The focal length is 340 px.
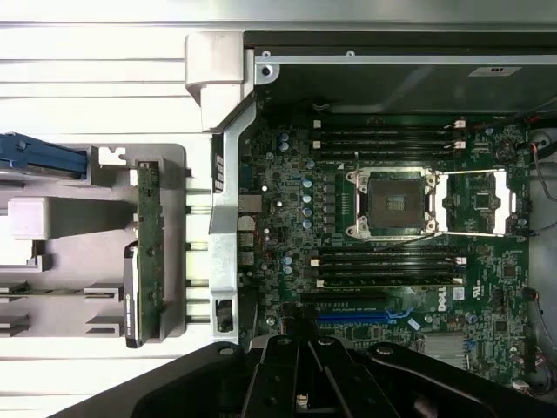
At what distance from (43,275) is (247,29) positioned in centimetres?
34.6

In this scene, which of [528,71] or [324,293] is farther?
[324,293]

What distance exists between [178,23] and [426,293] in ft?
1.282

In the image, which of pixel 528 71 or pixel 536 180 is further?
pixel 536 180

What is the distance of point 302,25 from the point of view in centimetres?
36.8

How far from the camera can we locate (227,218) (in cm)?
21.1

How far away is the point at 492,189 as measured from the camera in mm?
353

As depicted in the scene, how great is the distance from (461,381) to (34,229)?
0.252 metres

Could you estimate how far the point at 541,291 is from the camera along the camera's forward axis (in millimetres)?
372

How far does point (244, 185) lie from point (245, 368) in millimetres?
258

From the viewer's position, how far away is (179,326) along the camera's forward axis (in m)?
0.368

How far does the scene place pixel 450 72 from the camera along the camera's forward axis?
9.58 inches

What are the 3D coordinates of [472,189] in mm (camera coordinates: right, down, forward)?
(203, -25, 354)

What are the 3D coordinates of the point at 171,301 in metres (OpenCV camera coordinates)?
(-0.113, 0.094, 0.362)

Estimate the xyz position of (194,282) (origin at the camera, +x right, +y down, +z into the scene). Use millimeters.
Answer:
(-91, 76, 376)

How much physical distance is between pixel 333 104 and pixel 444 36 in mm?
134

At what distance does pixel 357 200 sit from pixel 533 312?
226 millimetres

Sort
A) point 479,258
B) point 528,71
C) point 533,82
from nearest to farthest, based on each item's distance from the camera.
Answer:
point 528,71, point 533,82, point 479,258

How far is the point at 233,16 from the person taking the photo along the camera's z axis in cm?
36.7

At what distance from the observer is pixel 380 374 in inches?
3.87

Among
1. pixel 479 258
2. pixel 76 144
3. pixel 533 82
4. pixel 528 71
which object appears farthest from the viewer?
pixel 479 258

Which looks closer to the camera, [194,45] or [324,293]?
[194,45]

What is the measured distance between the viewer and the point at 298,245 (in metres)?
0.354
